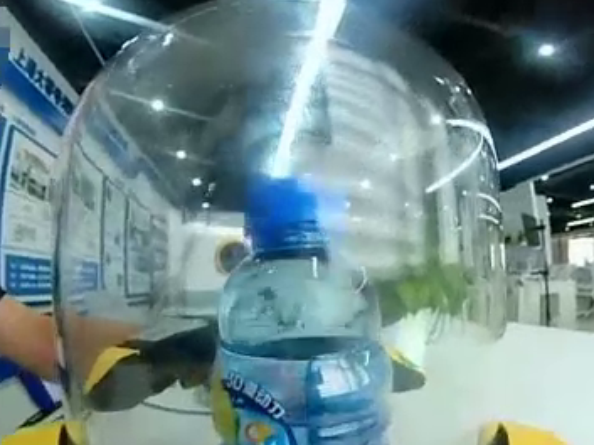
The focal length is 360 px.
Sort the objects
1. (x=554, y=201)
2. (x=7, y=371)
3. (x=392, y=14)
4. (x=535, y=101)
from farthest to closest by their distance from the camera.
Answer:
(x=554, y=201) → (x=535, y=101) → (x=392, y=14) → (x=7, y=371)

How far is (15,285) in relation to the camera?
5.453 feet

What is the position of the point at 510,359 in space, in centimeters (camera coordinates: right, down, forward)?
(45.9, 27.9, 62.0)

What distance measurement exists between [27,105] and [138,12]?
1.107 metres

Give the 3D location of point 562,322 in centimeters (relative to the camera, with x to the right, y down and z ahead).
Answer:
(299.0, 102.9, 305.9)

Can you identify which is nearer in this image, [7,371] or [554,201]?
[7,371]

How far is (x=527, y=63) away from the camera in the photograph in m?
2.479

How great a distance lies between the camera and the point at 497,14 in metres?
2.088

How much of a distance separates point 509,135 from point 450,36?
1.762 m

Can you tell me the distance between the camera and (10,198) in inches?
65.62

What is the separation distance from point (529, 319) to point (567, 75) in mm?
2552

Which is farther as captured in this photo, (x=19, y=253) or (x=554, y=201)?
(x=554, y=201)

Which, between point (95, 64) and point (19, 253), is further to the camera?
point (95, 64)

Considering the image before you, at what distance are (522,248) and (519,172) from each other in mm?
1394

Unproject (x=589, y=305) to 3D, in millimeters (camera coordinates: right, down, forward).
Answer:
(3789, 950, 3351)

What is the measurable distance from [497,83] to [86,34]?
143.43 inches

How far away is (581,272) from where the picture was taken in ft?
11.703

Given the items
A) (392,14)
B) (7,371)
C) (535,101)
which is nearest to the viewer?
(7,371)

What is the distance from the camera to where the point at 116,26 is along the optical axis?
2.266 metres

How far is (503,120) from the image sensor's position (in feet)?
11.049

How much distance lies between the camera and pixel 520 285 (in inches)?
132.41

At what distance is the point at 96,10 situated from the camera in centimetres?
172.0

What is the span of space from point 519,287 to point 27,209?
456.4cm
